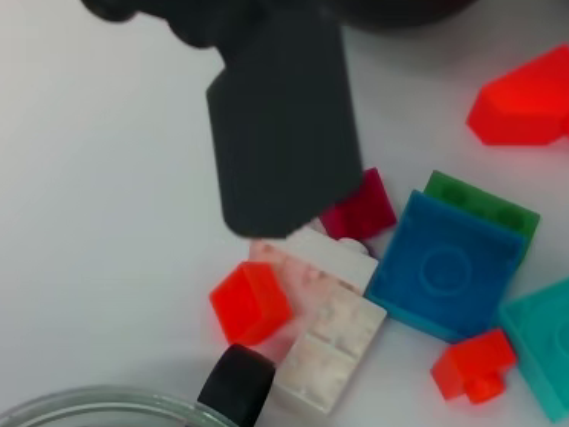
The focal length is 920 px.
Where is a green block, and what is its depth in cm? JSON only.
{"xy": [444, 187], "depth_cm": 24.8}
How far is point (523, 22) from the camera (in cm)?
28.5
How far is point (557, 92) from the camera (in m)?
0.259
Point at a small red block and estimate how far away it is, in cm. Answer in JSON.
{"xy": [471, 368], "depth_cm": 22.8}
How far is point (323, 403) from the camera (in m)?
0.227
